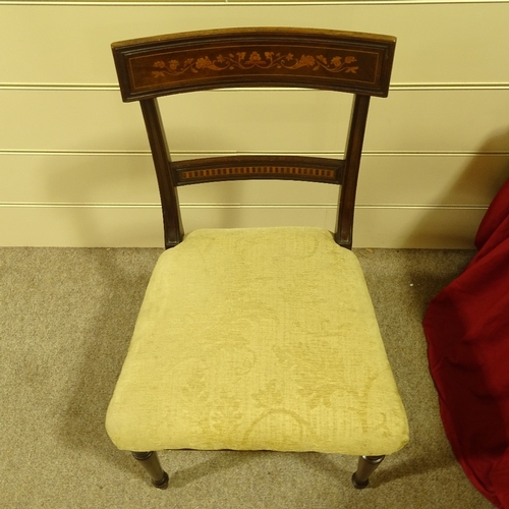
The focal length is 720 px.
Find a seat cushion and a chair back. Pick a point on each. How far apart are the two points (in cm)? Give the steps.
Seat cushion: pixel (257, 351), depth ≈ 119.6 cm
Chair back: pixel (255, 70), depth ≈ 117.6 cm
Gap in the image plane ≈ 46.0 cm
Depth gap = 119.6 − 117.6 = 2.0 cm
Total distance = √(gap in the image plane² + depth gap²) = √(46.0² + 2.0²) = 46.0 cm
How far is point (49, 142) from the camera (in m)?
1.622
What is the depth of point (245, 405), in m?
1.144
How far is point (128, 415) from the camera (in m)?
1.148
